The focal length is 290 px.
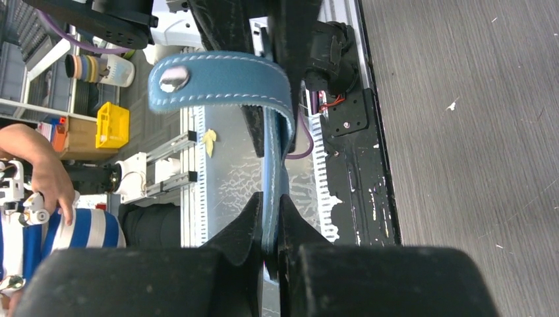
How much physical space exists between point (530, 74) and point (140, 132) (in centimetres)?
319.1

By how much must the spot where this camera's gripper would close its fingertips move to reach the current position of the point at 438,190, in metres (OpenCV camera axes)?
(0.230, 0.022, 0.247)

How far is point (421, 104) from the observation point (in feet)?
1.394

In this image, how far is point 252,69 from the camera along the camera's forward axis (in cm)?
9.1

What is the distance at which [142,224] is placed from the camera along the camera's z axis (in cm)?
96.4

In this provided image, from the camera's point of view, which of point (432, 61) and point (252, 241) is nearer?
point (252, 241)

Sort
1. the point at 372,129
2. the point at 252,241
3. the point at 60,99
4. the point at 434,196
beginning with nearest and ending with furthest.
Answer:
the point at 252,241 → the point at 434,196 → the point at 372,129 → the point at 60,99

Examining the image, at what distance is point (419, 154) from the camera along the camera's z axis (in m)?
0.418

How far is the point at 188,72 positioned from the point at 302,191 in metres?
0.474

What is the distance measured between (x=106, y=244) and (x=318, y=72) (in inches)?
35.84

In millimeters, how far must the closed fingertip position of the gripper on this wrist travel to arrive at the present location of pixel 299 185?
405

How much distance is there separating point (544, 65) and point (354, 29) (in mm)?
280

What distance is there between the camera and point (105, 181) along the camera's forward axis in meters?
0.900

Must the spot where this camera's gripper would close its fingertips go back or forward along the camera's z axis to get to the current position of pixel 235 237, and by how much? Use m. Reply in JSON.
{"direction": "back", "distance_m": 0.065}

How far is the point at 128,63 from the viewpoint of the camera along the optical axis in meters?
3.279

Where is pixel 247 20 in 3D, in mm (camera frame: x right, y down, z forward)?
(-11, -55, 110)

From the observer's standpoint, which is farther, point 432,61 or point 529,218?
point 432,61

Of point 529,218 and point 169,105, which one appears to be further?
point 529,218

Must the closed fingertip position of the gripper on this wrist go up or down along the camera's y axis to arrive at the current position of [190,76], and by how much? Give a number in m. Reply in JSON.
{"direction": "up", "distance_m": 0.043}

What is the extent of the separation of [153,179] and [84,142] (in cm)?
283.1

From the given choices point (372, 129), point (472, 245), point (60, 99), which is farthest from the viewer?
point (60, 99)

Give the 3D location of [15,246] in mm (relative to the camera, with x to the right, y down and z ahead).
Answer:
(-747, 242, 810)

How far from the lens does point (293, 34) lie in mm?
115

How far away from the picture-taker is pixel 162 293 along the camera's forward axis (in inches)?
1.20

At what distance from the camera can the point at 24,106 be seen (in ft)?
9.438

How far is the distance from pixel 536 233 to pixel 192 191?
70.2 cm

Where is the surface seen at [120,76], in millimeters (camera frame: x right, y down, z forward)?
(-1768, -977, 3226)
